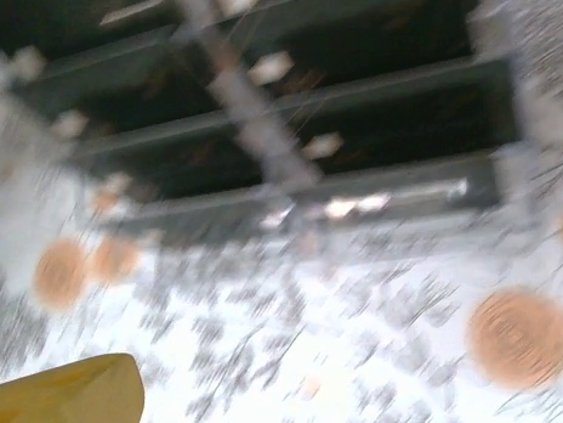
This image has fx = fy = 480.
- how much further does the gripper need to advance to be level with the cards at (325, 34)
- Roughly 0.100 m
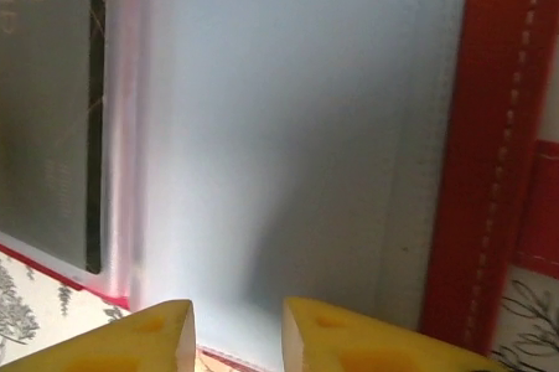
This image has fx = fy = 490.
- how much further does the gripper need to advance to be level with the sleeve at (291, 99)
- Roughly 0.020 m
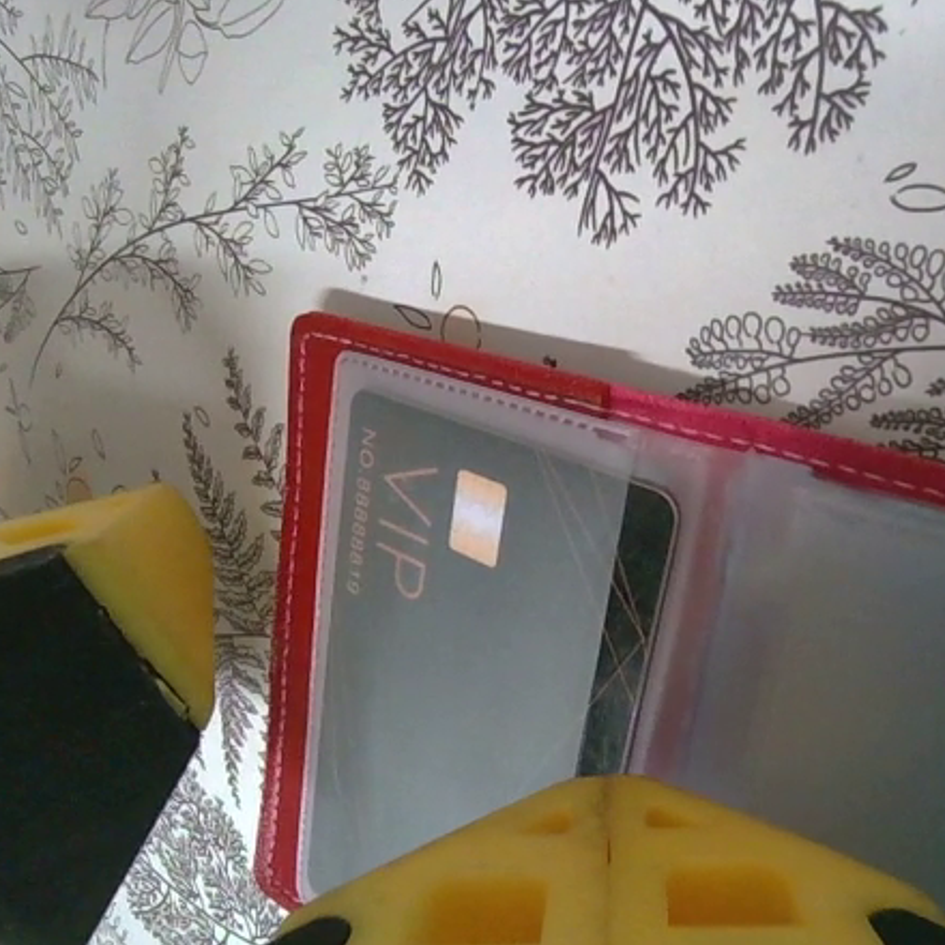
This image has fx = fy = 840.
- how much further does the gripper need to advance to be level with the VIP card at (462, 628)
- Roughly 0.030 m
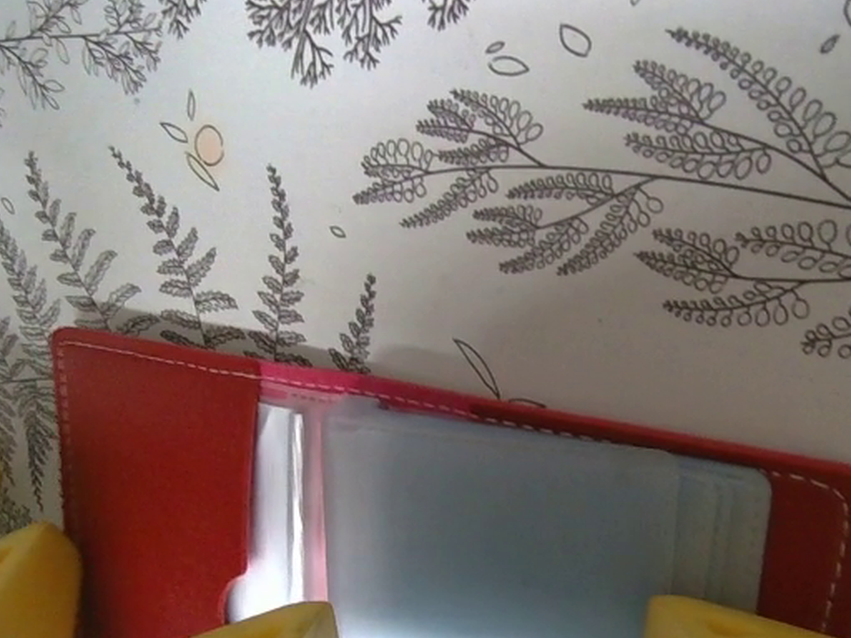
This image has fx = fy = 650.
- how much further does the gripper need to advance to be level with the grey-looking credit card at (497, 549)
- Roughly 0.009 m
